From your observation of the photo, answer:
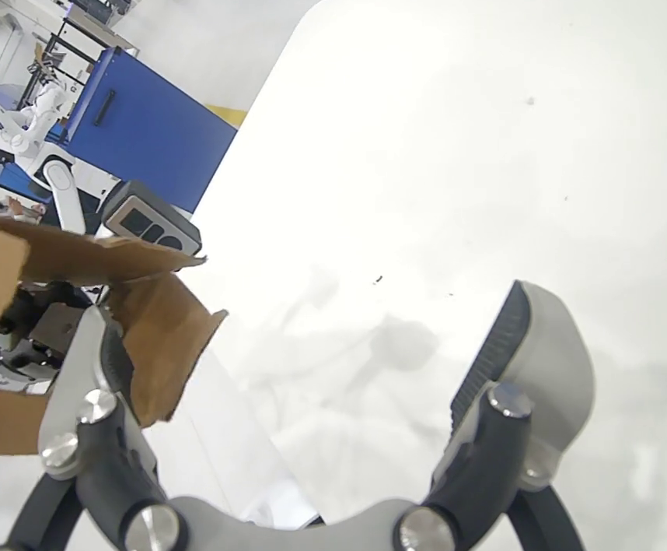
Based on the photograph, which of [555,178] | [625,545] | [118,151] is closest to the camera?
[625,545]

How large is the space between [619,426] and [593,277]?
0.097m

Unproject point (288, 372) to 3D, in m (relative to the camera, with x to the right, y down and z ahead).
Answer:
(-0.044, 0.107, 0.411)

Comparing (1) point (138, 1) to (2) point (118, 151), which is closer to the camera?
(2) point (118, 151)

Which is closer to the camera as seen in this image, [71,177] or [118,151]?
[118,151]

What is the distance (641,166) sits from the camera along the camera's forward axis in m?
0.279

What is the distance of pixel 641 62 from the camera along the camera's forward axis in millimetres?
301

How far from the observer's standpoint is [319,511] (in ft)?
1.079

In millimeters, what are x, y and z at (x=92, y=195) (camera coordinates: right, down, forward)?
(-1577, -539, 2295)

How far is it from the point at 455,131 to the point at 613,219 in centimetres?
16.7

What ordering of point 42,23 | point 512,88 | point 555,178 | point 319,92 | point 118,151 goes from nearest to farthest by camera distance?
point 555,178
point 512,88
point 319,92
point 118,151
point 42,23

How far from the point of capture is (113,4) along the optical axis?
4472mm

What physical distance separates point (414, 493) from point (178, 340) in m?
0.236

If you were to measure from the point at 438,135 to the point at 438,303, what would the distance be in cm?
17.9

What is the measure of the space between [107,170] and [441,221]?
1.318 metres

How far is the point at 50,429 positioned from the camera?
75 mm

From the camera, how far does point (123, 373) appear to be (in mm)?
101

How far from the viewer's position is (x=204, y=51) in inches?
120.75

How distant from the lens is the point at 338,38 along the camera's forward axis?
58.9 centimetres

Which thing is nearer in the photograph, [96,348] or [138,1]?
[96,348]

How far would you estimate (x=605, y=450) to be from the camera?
0.235 m

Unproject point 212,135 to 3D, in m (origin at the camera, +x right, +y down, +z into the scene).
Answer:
(-0.474, -0.575, 1.486)

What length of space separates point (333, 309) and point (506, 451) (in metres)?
0.338
